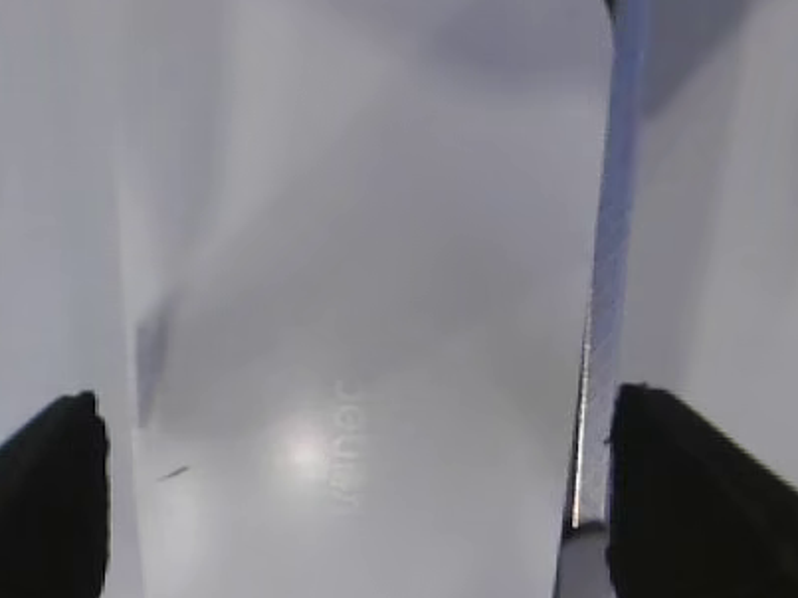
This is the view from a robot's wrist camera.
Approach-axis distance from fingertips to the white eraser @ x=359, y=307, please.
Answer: 1.4 centimetres
